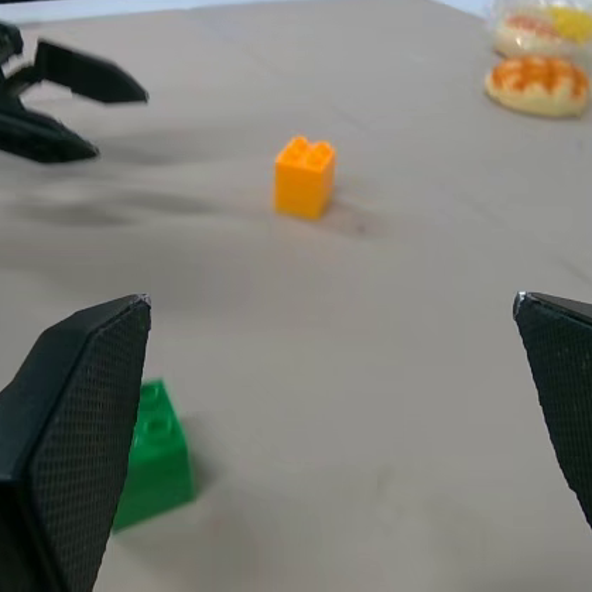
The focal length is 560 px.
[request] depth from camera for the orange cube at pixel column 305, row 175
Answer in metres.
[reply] It's roughly 0.333 metres from the lens.
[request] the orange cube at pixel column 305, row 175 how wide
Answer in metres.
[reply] My estimate is 0.037 metres.
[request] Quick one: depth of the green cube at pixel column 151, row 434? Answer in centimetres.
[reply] That's 17.9 centimetres.
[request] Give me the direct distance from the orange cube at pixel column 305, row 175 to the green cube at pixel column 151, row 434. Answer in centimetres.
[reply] Best guess: 19.4 centimetres.
